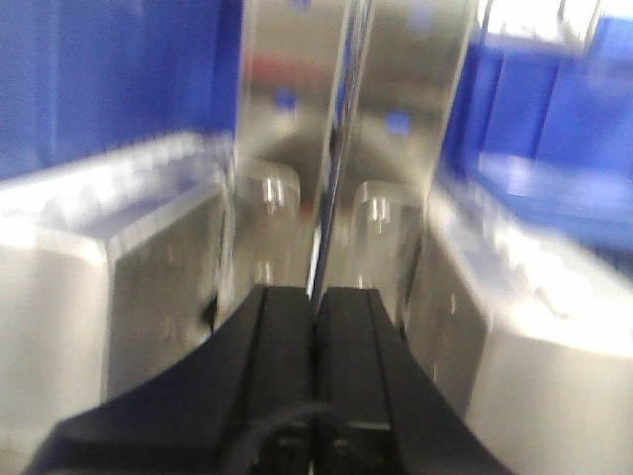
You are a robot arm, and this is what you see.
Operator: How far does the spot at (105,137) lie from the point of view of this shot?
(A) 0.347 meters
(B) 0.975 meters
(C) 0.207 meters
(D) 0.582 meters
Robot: (A) 0.347 meters
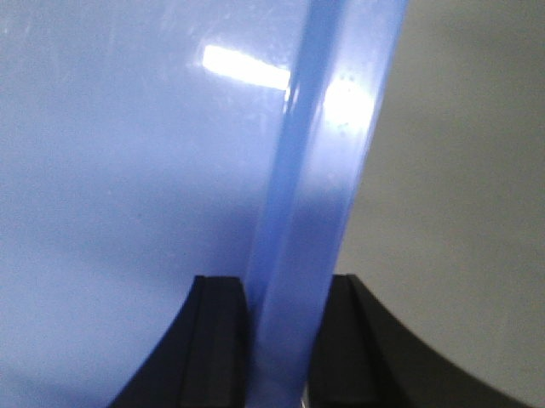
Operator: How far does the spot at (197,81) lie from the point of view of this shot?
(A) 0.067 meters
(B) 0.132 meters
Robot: (B) 0.132 meters
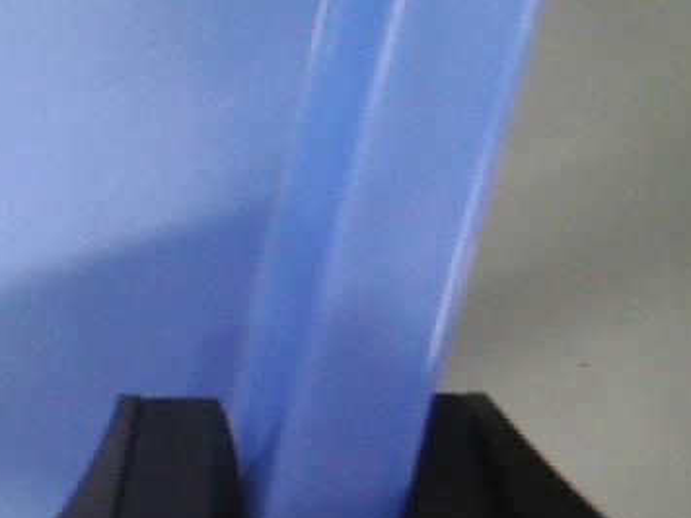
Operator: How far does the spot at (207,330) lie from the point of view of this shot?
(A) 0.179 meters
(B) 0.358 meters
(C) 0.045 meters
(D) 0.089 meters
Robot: (A) 0.179 meters
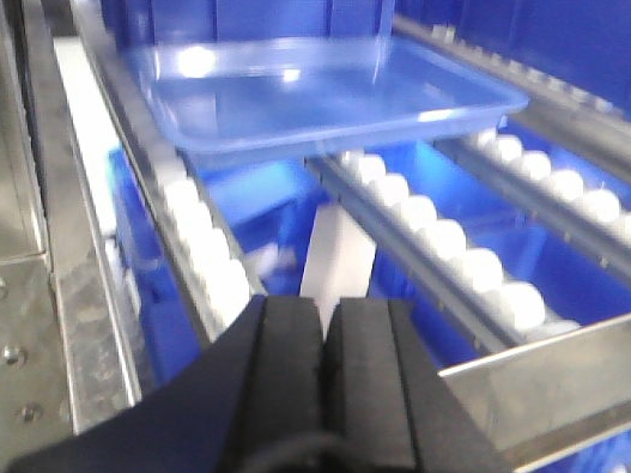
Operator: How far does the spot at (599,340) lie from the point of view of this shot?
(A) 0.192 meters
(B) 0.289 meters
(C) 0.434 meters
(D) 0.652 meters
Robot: (B) 0.289 meters
